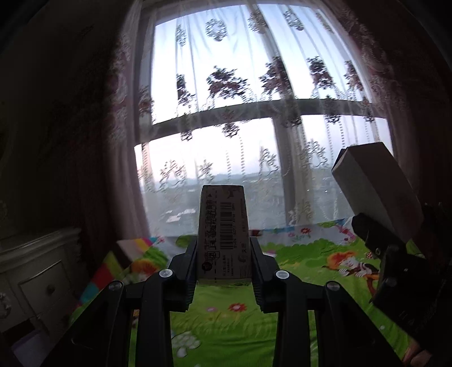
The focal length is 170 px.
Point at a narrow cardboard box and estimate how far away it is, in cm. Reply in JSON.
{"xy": [223, 226], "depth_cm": 11.4}
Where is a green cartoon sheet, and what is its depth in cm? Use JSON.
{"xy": [226, 325], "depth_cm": 27.4}
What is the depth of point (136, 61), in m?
0.670
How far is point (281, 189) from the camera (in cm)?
72.0
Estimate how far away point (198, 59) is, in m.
0.646
